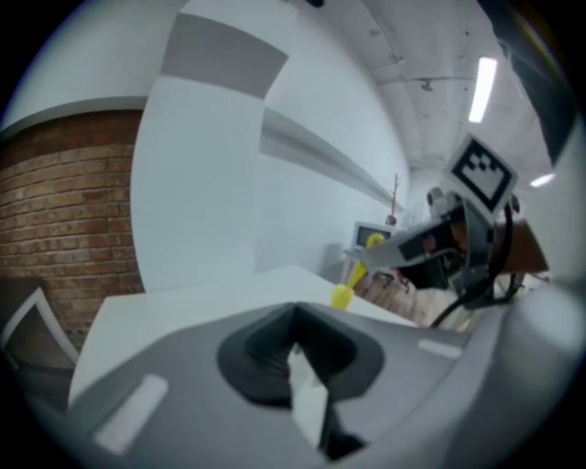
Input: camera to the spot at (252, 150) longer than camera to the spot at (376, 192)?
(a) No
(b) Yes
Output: (a) No
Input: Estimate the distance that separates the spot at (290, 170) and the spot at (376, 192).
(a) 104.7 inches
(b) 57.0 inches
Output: (b) 57.0 inches
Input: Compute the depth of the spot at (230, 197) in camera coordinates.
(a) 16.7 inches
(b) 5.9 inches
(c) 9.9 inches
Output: (a) 16.7 inches
